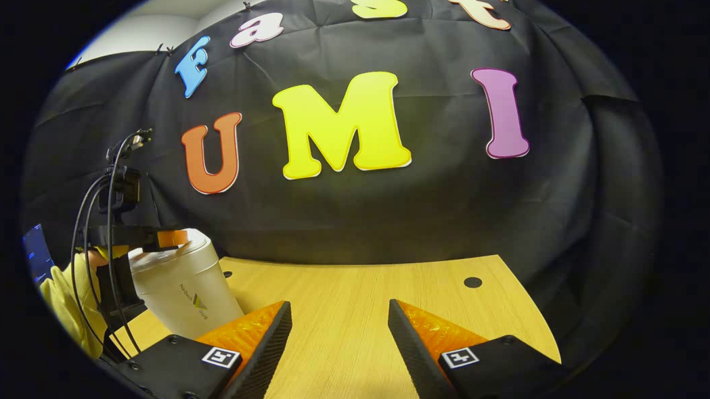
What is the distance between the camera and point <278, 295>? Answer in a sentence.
Measured from the camera, point <278, 295> is 53.7 cm away.

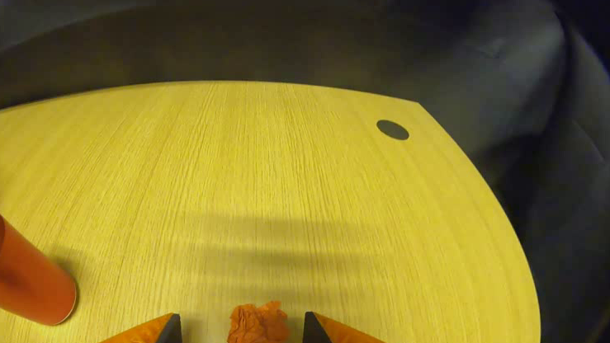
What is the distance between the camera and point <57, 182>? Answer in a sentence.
Measured from the camera, point <57, 182> is 20.0 cm away.

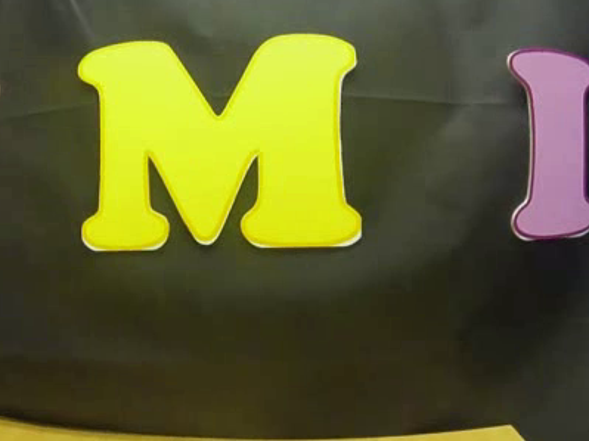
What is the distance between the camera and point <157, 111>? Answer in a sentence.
Measured from the camera, point <157, 111> is 58.3 cm away.

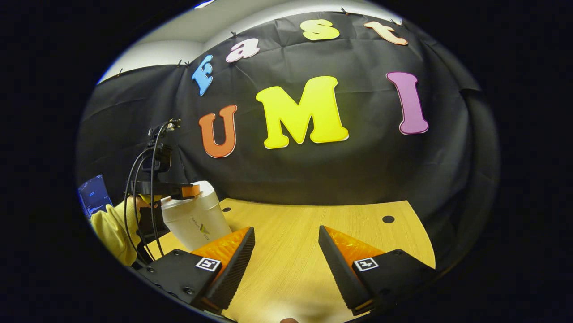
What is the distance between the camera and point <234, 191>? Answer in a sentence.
Measured from the camera, point <234, 191> is 82.9 cm away.

